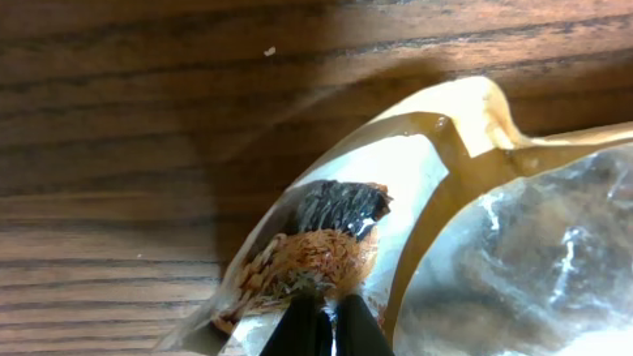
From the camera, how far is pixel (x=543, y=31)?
6 cm.
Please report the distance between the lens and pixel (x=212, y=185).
7 cm.
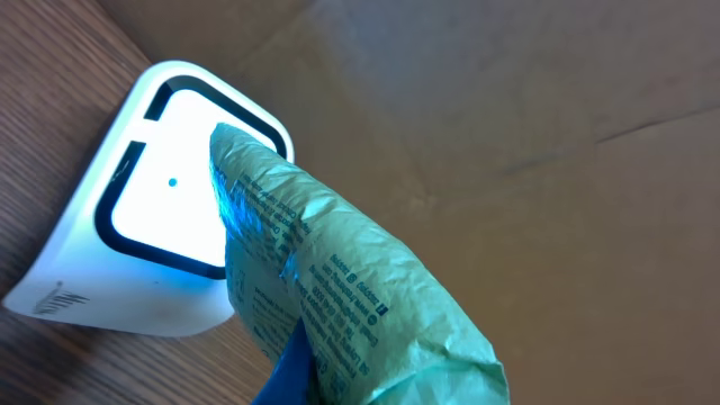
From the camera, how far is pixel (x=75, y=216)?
15 cm.
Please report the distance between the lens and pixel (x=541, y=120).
21 cm.
